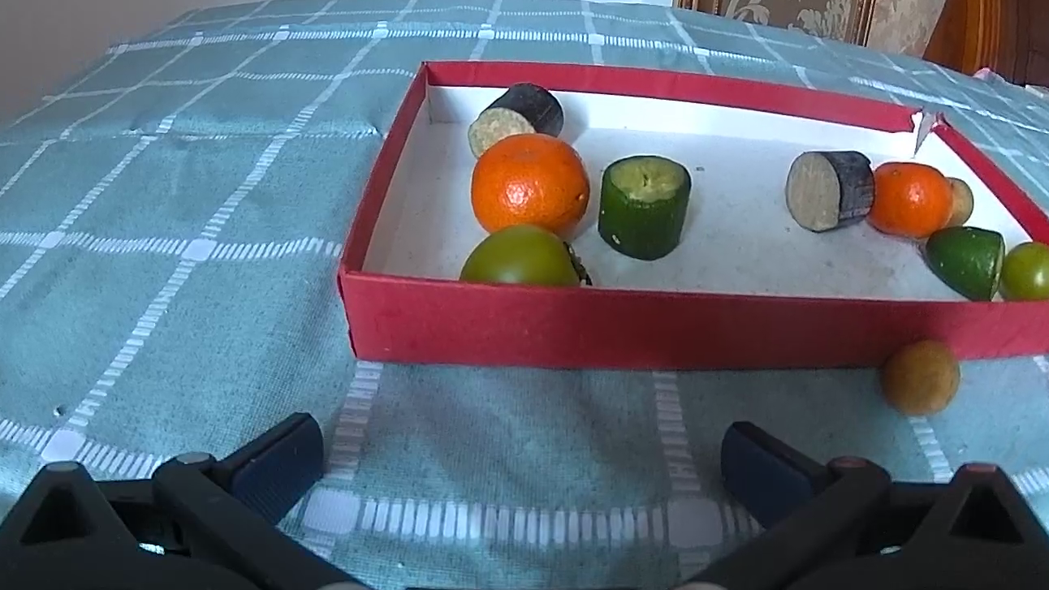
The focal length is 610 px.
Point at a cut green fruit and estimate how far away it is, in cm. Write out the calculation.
Location: (645, 191)
Edge pixels: (632, 257), (651, 156)
Apparent size = sqrt((651 - 632)^2 + (257 - 156)^2) = 103 px
Actual size: about 3.8 cm
Depth = focal length * actual size / apparent size = 610 * 3.8 / 103 = 22.5 cm
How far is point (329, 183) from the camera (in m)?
0.26
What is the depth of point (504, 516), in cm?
14.0
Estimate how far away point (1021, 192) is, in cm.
24.1
